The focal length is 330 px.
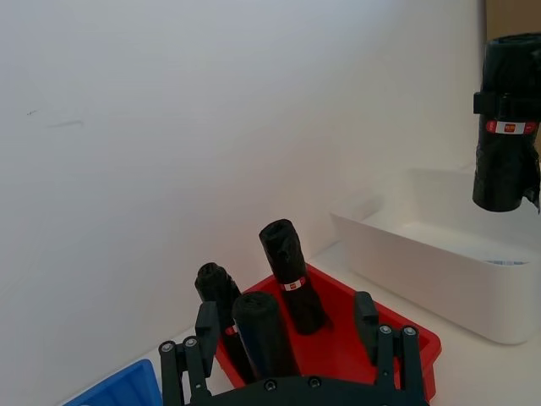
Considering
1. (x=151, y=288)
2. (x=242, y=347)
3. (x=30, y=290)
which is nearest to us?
(x=242, y=347)

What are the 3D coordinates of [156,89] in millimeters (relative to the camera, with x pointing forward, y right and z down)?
(454, -158, -149)

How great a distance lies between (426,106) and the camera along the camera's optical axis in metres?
0.714

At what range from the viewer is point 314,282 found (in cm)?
47.0

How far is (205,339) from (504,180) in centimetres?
29.4

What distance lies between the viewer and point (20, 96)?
0.386 meters

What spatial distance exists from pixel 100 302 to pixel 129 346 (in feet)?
0.293

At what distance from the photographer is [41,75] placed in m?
0.392

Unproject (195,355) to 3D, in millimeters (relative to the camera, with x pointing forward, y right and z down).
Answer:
(154, -35, 73)

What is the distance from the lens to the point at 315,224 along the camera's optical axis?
2.073 ft

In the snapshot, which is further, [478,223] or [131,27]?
[478,223]

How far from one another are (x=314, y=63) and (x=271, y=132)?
0.460ft

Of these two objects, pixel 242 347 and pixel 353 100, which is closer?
pixel 242 347

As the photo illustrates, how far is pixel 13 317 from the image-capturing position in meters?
0.421

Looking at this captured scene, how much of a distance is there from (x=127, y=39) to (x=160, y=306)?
384 mm

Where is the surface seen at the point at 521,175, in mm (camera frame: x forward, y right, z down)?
(297, 225, -20)

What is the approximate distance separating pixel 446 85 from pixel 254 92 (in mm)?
472

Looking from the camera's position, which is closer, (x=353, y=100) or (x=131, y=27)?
(x=131, y=27)

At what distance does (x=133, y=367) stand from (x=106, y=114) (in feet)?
1.037

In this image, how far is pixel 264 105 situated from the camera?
0.533m

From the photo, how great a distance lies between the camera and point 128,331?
0.499 meters

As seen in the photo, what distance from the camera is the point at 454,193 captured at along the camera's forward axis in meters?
0.540

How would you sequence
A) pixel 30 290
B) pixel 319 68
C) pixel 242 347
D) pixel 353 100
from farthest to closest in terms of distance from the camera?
pixel 353 100, pixel 319 68, pixel 30 290, pixel 242 347
